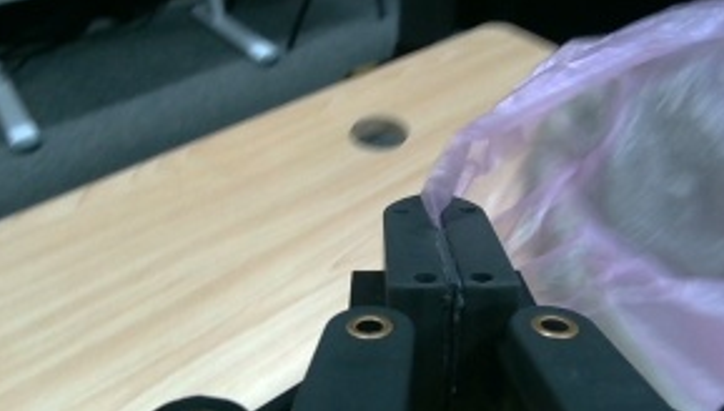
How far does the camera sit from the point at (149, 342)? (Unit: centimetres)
31.8
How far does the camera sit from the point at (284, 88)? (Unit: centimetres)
177.8
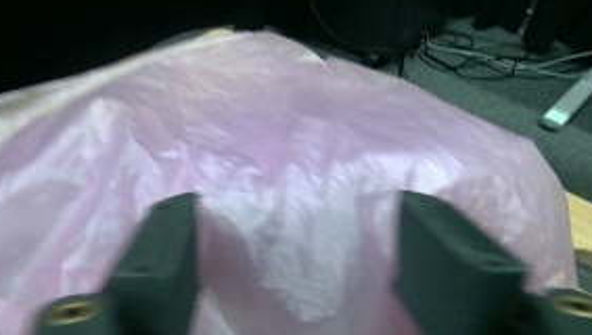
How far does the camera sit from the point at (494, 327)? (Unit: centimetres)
7.1
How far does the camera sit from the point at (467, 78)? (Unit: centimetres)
184.8
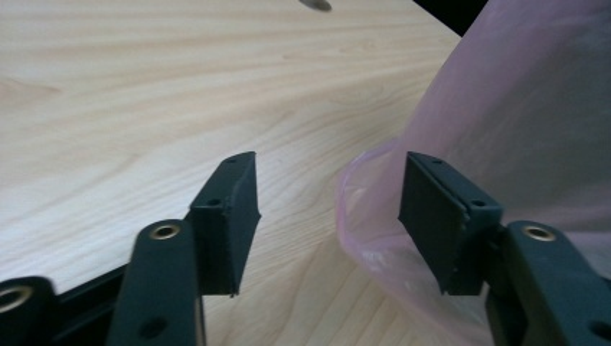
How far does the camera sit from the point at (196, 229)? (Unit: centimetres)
7.6
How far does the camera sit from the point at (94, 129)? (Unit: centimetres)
17.2
